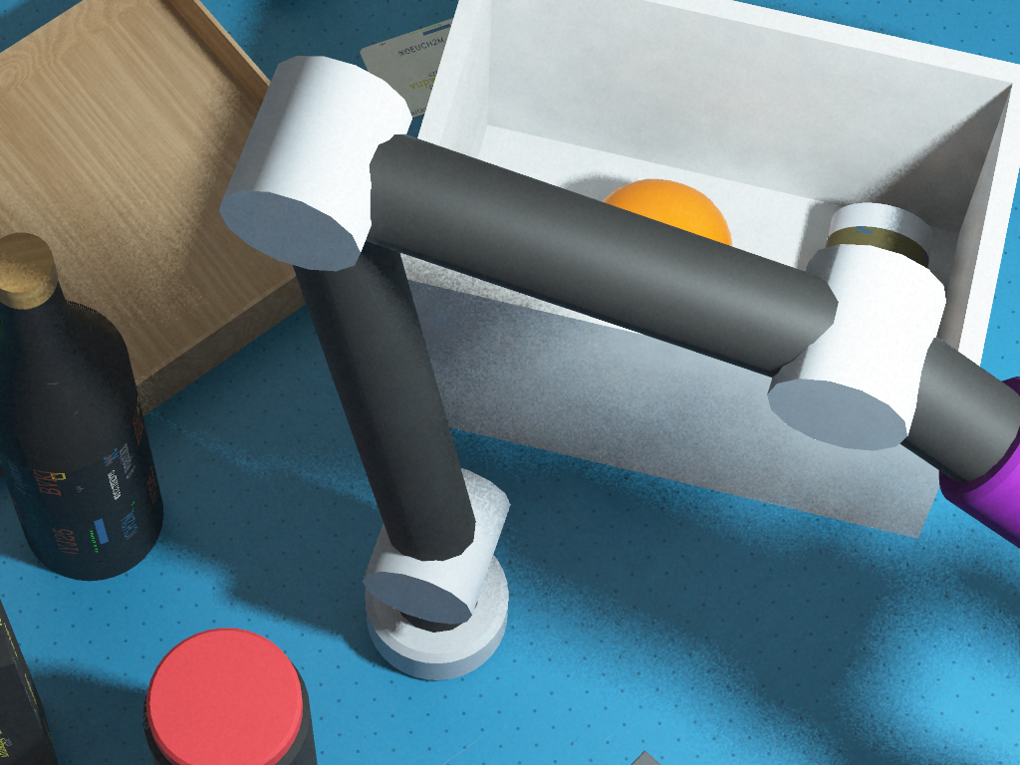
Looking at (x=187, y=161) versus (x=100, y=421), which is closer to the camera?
(x=100, y=421)

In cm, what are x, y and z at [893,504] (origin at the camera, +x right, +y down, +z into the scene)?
(20.4, 6.5, 152.5)

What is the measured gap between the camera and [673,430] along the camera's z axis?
150.9cm

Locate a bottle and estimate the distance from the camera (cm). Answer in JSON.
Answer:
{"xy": [71, 424], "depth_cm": 136.2}

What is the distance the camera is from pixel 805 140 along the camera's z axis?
158.3cm

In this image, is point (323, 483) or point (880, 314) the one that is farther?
point (323, 483)

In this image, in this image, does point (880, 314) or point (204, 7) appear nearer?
point (880, 314)

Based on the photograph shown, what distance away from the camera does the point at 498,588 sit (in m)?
1.503

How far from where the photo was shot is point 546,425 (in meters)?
1.544

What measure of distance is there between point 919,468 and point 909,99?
7.82 inches

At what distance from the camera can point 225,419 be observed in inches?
62.09

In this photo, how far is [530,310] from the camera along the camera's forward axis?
1.422m

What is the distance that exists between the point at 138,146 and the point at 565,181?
0.803 ft

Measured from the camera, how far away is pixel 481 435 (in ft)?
5.173

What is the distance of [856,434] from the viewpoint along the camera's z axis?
1.145 meters

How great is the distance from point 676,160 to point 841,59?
16.4cm

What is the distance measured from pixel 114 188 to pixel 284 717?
1.329ft

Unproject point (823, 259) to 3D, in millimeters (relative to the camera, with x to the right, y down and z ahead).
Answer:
(125, -49, 1146)
